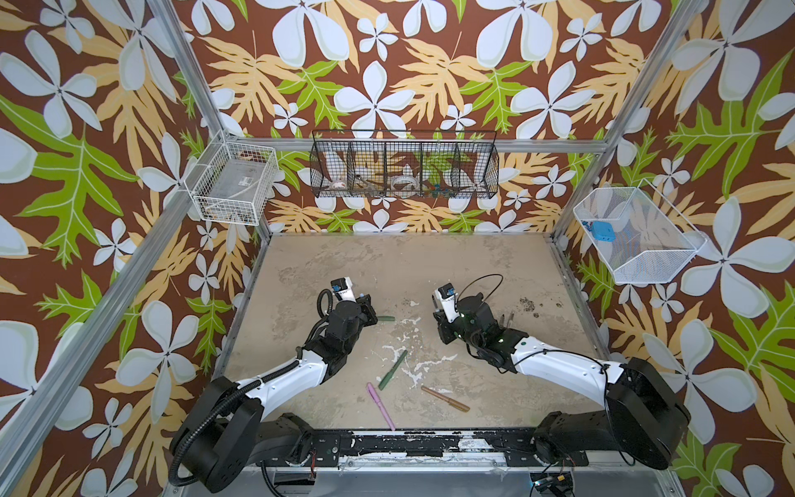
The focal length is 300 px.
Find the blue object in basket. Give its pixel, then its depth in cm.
(604, 231), 87.3 cm
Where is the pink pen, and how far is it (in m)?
(370, 387), 0.847 m
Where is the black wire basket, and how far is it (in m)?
(387, 163), 0.985 m
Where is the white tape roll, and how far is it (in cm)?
(407, 184), 109.4 cm
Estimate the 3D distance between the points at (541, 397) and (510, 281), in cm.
39.6
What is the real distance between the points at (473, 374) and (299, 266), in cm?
70.7
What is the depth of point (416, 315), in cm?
99.9
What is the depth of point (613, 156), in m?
0.951
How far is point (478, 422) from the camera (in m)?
0.803
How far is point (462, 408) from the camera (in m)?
0.816
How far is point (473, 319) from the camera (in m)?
0.639
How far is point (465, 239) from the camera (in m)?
1.211
